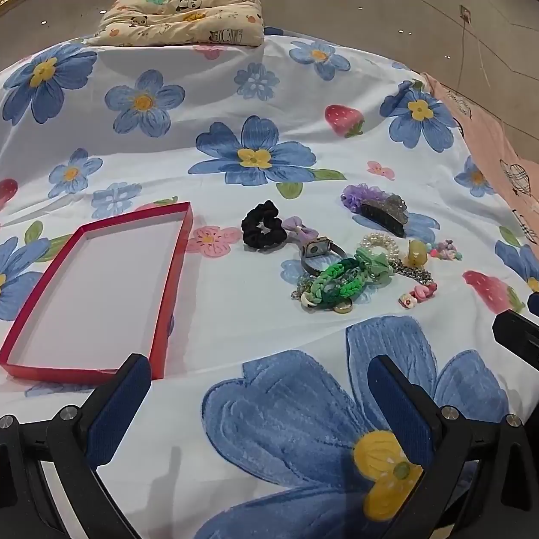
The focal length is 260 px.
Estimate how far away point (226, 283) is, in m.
0.29
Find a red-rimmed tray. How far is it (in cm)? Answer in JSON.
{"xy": [91, 310], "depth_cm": 26.2}
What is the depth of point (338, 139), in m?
0.60
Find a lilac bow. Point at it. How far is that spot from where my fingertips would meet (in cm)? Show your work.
Where the fingertips would meet: at (259, 350), depth ≈ 13.1 cm
Lilac bow: at (298, 232), depth ≈ 32.8 cm
Forward = object depth − fingertip depth = 32.8 − 13.1 = 19.7 cm
Right of the fingertips ≈ 5.0 cm
Down from the fingertips ≈ -9.7 cm
Total distance = √(forward² + right² + down²) = √(19.7² + 5.0² + (-9.7)²) = 22.5 cm
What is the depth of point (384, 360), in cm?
9.8
